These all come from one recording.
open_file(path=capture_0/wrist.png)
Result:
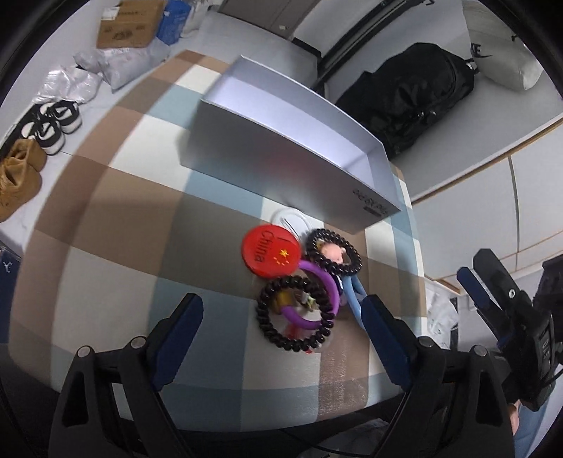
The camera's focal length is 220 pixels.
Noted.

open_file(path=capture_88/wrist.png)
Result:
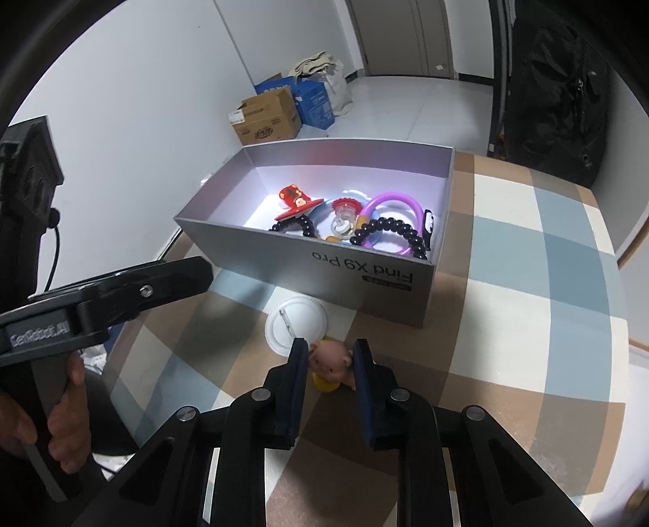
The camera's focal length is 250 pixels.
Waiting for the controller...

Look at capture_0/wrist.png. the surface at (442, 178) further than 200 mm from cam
yes
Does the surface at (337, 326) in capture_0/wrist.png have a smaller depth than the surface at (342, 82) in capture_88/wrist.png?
yes
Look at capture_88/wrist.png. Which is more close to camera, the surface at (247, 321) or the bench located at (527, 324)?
the bench located at (527, 324)
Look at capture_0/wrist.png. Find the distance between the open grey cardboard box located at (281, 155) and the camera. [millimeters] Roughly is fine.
135 mm
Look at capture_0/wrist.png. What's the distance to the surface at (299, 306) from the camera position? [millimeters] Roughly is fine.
159 mm
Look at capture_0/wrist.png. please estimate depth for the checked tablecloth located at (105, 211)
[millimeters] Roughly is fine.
106 mm
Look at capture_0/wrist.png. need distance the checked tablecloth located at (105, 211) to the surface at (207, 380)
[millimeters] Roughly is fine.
125 mm
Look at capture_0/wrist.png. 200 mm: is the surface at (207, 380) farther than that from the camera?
no
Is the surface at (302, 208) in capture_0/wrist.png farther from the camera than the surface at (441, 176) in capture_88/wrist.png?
yes
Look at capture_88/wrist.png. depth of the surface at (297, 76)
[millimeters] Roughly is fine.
1005 mm
